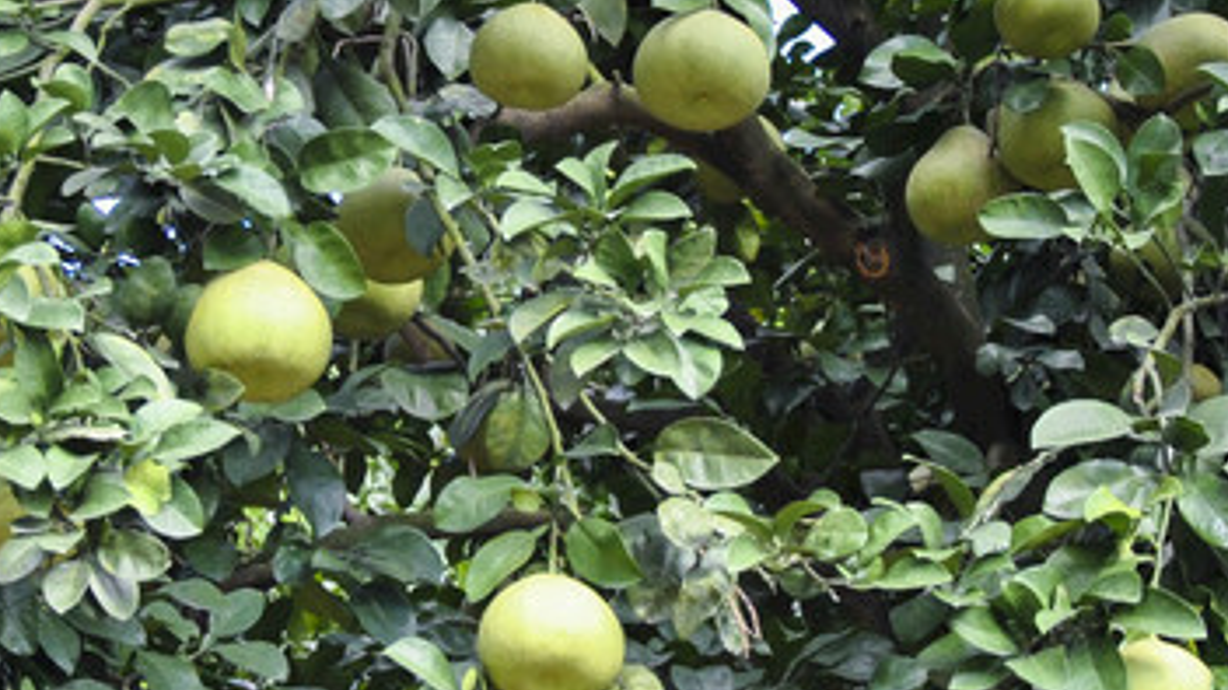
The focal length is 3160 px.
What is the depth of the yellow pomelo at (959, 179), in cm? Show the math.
Edges: (956, 126), (956, 247)
Real size ≈ 15.3 cm
Size in the image = 247 − 126 = 121 px
Depth = focal length × real size ÷ size in the image = 3160 × 15.3 ÷ 121 = 399.6 cm
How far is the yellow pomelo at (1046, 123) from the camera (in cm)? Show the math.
Edges: (992, 121), (1115, 121)
Real size ≈ 15.2 cm
Size in the image = 1115 − 992 = 123 px
Depth = focal length × real size ÷ size in the image = 3160 × 15.2 ÷ 123 = 390.5 cm
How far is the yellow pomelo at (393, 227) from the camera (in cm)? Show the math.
Edges: (391, 170), (390, 284)
Real size ≈ 13.5 cm
Size in the image = √((391 − 390)² + (284 − 170)²) = 114 px
Depth = focal length × real size ÷ size in the image = 3160 × 13.5 ÷ 114 = 374.2 cm
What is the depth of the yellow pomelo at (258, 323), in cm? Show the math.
Edges: (184, 333), (333, 333)
Real size ≈ 15.7 cm
Size in the image = 333 − 184 = 149 px
Depth = focal length × real size ÷ size in the image = 3160 × 15.7 ÷ 149 = 333.0 cm
